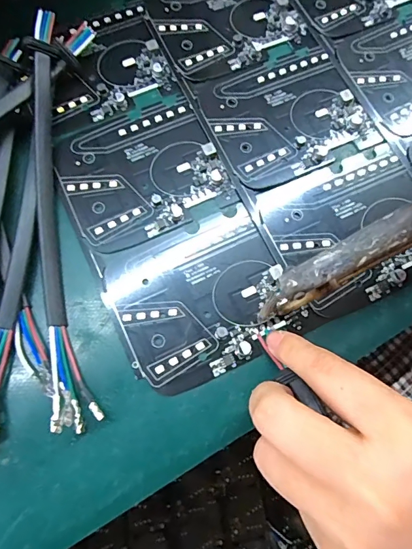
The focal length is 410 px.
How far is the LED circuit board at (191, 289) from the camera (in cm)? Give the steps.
Edges: (120, 336), (280, 267)
True span ≈ 9.0 cm
Span in pixels = √((280 - 120)² + (336 - 267)²) = 174 px
Distance = focal length × true span / span in pixels = 410 × 9.0 / 174 = 21.2 cm
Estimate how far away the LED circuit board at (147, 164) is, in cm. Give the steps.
Edges: (68, 207), (214, 146)
True span ≈ 8.9 cm
Span in pixels = √((214 - 68)² + (207 - 146)²) = 158 px
Distance = focal length × true span / span in pixels = 410 × 8.9 / 158 = 23.1 cm
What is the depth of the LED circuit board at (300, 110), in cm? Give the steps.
Edges: (219, 143), (349, 89)
True span ≈ 8.3 cm
Span in pixels = √((349 - 219)² + (143 - 89)²) = 141 px
Distance = focal length × true span / span in pixels = 410 × 8.3 / 141 = 24.1 cm
